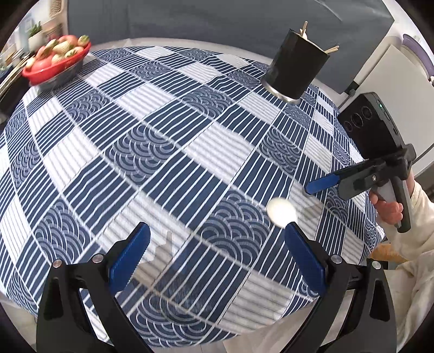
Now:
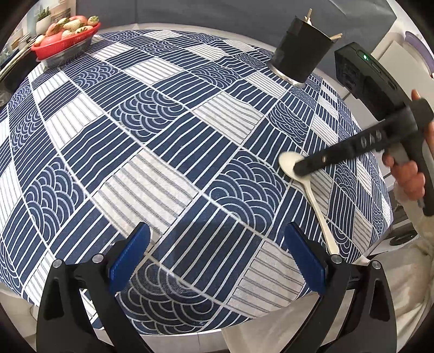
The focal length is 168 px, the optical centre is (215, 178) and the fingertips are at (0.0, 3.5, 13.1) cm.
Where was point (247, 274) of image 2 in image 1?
[235, 300]
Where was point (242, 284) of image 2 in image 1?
[231, 308]
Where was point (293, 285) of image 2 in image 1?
[278, 307]
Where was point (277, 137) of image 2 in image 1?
[267, 170]
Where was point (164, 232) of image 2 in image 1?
[162, 269]
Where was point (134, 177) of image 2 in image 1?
[132, 221]
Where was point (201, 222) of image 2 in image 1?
[194, 259]
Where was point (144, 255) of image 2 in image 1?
[147, 286]
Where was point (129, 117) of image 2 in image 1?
[123, 158]
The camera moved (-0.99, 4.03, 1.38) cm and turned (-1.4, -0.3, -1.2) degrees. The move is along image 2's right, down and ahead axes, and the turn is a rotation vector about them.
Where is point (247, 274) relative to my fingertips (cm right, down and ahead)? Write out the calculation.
Same point in image 1: (235, 300)
Lens distortion: too large to triangulate
Depth by eye ~ 13.3 cm
Right of the camera ~ 3.0 cm
Down from the camera ~ 8.7 cm
Offset = (right, down, depth) - fingertips = (3.0, 8.7, 13.3) - (0.0, 3.5, 13.1) = (3.0, 5.2, 0.2) cm
If I closed now, would that point be between the fingertips? no
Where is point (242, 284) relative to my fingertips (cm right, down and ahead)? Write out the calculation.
Same point in image 1: (231, 308)
Lens distortion: too large to triangulate
Depth by eye ~ 12.7 cm
Right of the camera ~ 2.4 cm
Down from the camera ~ 9.5 cm
Offset = (right, down, depth) - fingertips = (2.4, 9.5, 12.7) - (0.0, 3.5, 13.1) = (2.4, 6.0, -0.4) cm
If I closed now, would that point be between the fingertips? no
